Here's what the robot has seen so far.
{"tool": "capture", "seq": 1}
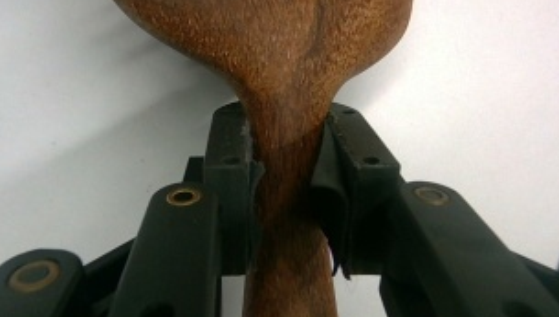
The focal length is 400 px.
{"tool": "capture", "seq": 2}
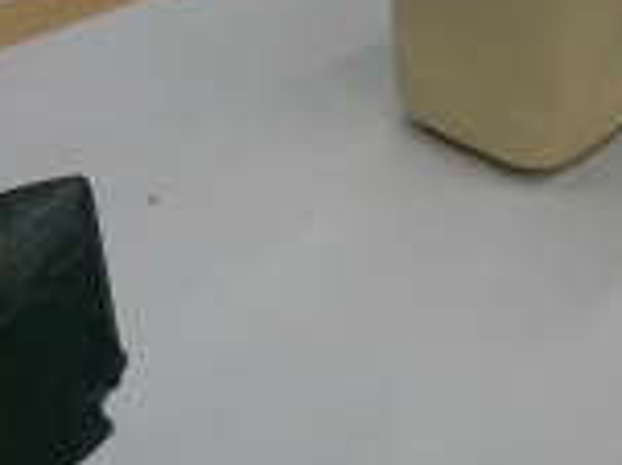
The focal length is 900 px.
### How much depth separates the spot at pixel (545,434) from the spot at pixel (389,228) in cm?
approximately 7.5 cm

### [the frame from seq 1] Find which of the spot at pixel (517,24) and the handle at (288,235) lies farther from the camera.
the spot at pixel (517,24)

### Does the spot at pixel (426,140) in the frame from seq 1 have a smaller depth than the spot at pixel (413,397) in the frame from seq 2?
yes

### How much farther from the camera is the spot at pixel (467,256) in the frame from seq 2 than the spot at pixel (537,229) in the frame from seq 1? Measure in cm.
12.8 cm

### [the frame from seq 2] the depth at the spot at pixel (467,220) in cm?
approximately 30.9 cm

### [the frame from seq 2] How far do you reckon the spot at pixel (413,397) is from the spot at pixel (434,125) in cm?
approximately 12.7 cm

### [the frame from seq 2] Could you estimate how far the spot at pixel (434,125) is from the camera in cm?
approximately 34.0 cm

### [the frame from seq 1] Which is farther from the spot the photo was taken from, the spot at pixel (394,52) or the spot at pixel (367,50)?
the spot at pixel (394,52)

